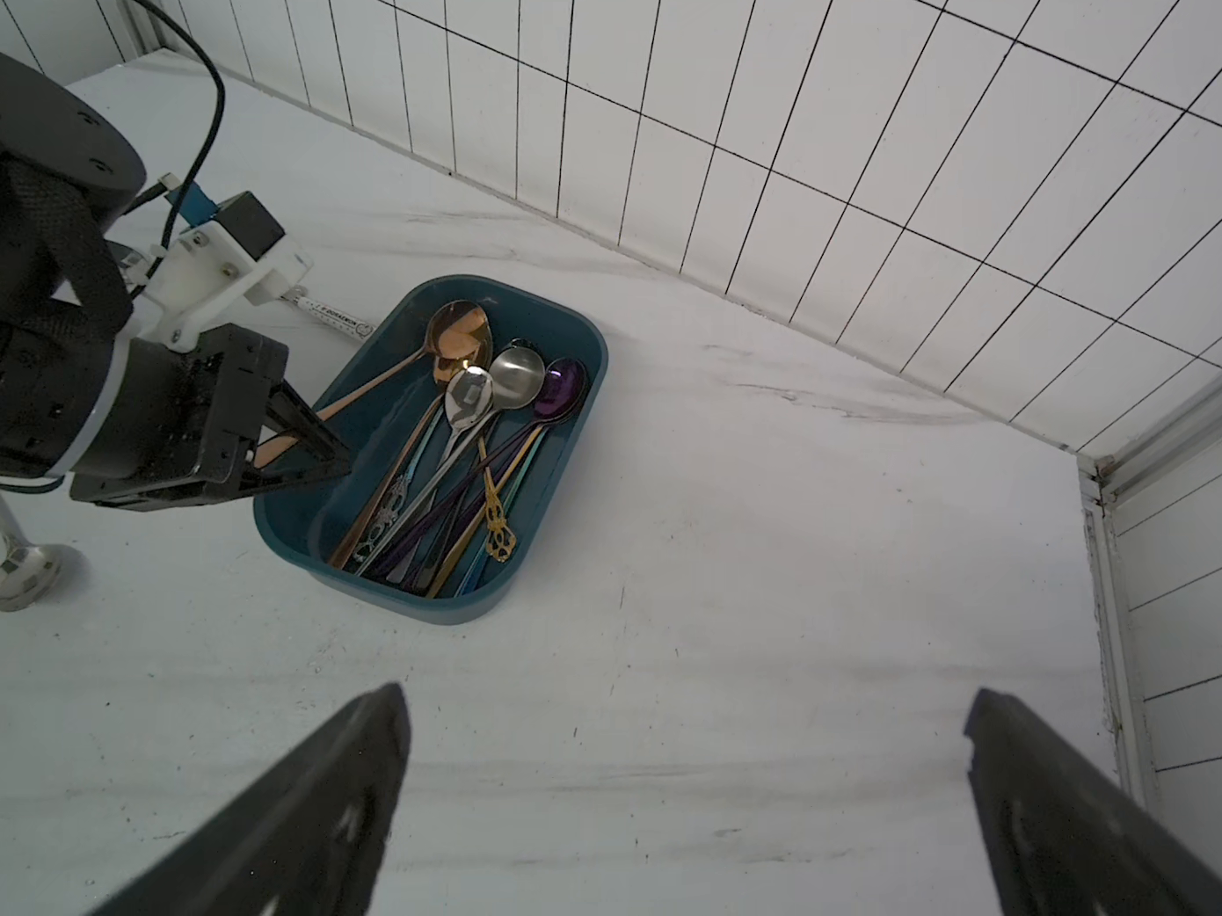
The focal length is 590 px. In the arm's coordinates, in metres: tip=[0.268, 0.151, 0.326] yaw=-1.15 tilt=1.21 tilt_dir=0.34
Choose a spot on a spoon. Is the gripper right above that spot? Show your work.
Spoon: pixel (455, 335)
Spot straight below the gripper: (560, 894)
Error right in the image ~ -0.136 m
Error up in the image ~ 0.325 m
Image right, in the arm's axes = (cos(yaw), sin(yaw)) = (cos(-1.15), sin(-1.15)) = (0.408, -0.913)
Image up, in the arm's axes = (-sin(yaw), cos(yaw)) = (0.913, 0.408)
Move = error right * image right + error up * image up = -0.136 * (0.408, -0.913) + 0.325 * (0.913, 0.408) = (0.241, 0.257) m
New position = tip + move = (0.268, 0.151) + (0.241, 0.257) = (0.509, 0.408) m
Length of the move = sqrt(0.241**2 + 0.257**2) = 0.352 m
Lined up (within 0.02 m)? 0.352 >= 0.02, so no
